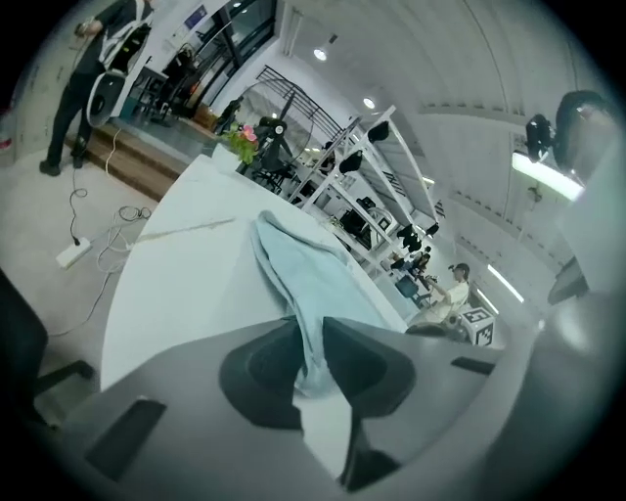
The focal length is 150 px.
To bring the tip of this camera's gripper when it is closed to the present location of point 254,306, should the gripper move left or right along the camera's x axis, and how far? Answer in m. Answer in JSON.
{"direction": "left", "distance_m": 0.071}

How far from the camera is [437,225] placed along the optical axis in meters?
1.972

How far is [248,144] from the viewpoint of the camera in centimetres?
34.9

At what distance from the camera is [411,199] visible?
225.0cm

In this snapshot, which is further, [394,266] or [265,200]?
[394,266]

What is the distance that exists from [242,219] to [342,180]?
20.892ft

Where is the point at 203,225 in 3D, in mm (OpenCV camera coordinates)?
(-152, -30, 180)

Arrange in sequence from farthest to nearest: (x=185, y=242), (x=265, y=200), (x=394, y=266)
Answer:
(x=394, y=266) > (x=265, y=200) > (x=185, y=242)

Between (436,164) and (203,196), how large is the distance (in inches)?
131.53

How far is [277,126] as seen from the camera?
37.43 inches

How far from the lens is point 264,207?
1.301 feet

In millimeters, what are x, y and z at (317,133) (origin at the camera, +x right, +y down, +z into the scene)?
(229, -4748, 5305)

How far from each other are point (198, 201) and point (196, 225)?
0.070 m

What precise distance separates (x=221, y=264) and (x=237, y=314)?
0.211ft

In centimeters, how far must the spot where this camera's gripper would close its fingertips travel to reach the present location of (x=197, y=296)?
11.2

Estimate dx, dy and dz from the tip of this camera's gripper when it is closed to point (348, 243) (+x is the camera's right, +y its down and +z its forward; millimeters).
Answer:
(444, -97, 1675)

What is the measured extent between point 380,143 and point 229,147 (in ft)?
6.304

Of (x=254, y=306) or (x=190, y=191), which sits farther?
(x=190, y=191)

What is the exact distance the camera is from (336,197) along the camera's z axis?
19.006ft

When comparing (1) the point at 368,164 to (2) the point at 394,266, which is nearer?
(1) the point at 368,164

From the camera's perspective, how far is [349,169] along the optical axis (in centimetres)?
122.9

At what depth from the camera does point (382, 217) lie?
75.02 inches

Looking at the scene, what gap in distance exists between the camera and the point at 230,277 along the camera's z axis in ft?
0.509

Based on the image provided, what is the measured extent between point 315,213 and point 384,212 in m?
1.029

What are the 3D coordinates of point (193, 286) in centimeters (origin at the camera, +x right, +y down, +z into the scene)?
(-11.1, 3.7, 11.4)

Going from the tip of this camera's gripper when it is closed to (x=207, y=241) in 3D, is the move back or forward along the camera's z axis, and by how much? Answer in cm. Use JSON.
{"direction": "forward", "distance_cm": 5.7}

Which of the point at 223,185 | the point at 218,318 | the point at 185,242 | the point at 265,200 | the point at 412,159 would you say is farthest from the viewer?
the point at 412,159
